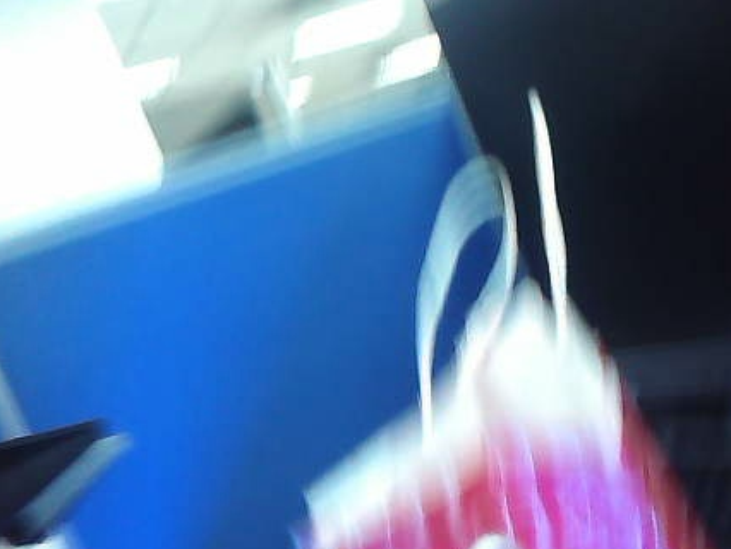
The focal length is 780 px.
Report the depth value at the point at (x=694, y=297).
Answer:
56.9 centimetres
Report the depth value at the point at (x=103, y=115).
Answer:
318.1 centimetres
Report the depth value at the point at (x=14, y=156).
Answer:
301.4 centimetres
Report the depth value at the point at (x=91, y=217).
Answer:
76.7 centimetres
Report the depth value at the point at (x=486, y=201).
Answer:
99.6 centimetres
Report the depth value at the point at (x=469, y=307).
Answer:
96.5 centimetres
